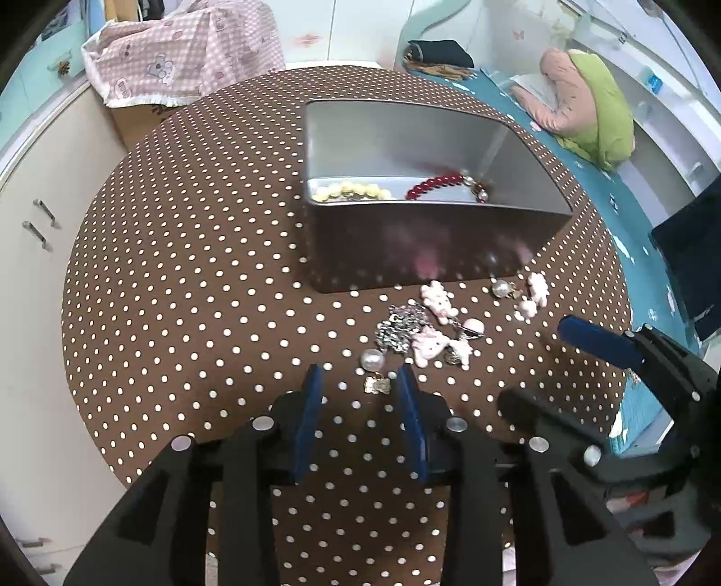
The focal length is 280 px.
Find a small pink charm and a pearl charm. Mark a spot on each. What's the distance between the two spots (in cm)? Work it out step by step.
Small pink charm: pixel (429, 342), depth ≈ 14.5 cm
Pearl charm: pixel (371, 359), depth ≈ 13.9 cm
Offset across the image ≈ 3.2 cm
Depth offset = 14.5 − 13.9 = 0.6 cm
Distance = √(offset across the image² + depth offset²) = √(3.2² + 0.6²) = 3.3 cm
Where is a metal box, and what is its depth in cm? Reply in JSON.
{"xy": [444, 235], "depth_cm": 12.3}
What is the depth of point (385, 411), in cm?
13.2
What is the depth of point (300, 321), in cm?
14.7
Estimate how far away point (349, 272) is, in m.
0.14
